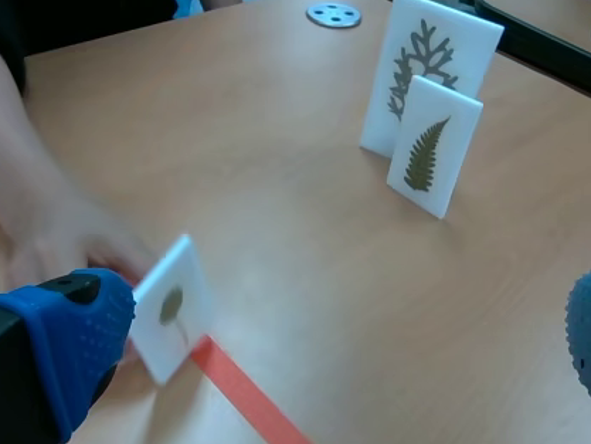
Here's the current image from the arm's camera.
**With the surface at (192, 294) as zero, what's the depth of the surface at (305, 119)?**
23.9 cm

**distance from camera to the surface at (2, 204)?**
37.8 cm

**Which sits in front relative to the camera, the surface at (125, 95) or the surface at (462, 345)?**
The surface at (462, 345)

**Could you estimate how far the surface at (214, 365) is from the camera?**
35.5 cm

**What is the distance between the camera and the surface at (522, 380)?**
36.8 cm

**What's the distance between the surface at (192, 294) and the surface at (125, 95)?**
31.1 cm

